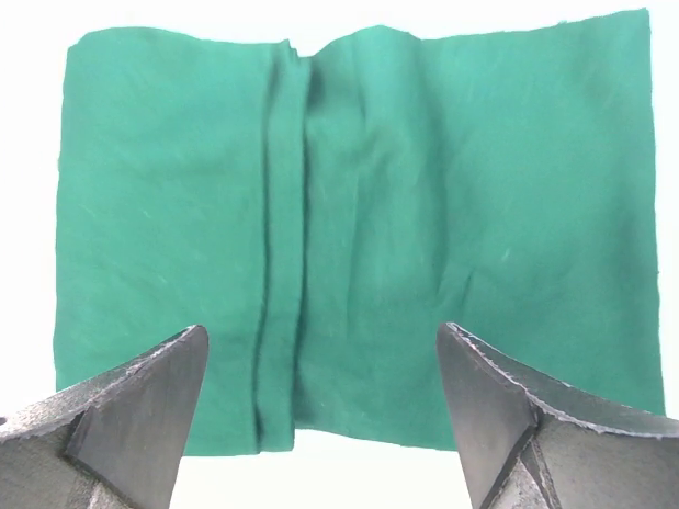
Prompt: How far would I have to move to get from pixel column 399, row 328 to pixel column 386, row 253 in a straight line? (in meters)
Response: 0.046 m

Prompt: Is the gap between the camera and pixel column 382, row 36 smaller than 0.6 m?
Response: yes

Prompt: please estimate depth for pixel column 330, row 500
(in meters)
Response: 0.306 m

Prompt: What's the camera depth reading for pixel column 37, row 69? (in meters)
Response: 0.360 m

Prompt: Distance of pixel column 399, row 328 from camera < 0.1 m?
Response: no

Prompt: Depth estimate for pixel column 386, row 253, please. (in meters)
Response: 0.257 m

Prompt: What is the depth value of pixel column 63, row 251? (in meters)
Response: 0.285 m

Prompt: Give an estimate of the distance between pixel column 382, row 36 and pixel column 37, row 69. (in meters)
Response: 0.295 m

